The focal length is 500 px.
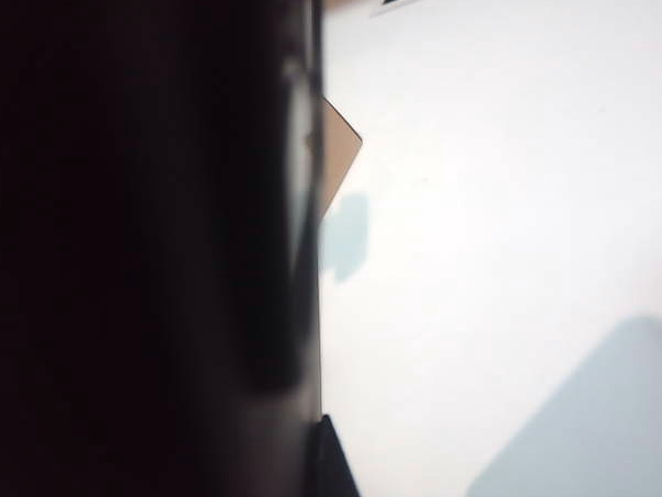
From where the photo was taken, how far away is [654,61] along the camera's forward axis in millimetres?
308

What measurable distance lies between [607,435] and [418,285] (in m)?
0.14

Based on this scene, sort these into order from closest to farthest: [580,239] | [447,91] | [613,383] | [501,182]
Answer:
[613,383] < [580,239] < [501,182] < [447,91]

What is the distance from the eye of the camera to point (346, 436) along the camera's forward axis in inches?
12.02

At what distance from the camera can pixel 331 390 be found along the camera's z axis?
332 millimetres

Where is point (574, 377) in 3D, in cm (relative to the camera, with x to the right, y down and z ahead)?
(11.8, 6.2, 24.0)

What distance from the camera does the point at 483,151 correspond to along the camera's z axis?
36.3cm

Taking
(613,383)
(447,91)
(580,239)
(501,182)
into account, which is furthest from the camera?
(447,91)

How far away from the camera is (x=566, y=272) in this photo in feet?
0.89

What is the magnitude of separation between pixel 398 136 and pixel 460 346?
219 mm

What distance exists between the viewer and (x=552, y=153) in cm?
32.2

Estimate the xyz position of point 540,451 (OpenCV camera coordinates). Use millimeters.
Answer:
(98, 94, 232)

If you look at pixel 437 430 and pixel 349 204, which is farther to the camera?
pixel 349 204

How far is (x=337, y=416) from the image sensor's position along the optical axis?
31.8cm

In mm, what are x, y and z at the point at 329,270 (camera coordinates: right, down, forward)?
(-1, 18, 401)

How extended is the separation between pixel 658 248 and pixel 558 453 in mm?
113

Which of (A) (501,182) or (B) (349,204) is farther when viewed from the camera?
(B) (349,204)

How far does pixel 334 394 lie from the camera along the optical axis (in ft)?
1.08

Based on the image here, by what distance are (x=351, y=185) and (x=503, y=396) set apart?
24.2cm

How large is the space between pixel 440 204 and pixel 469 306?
0.09m

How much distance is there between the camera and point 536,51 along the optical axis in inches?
15.19

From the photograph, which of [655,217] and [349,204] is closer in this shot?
[655,217]
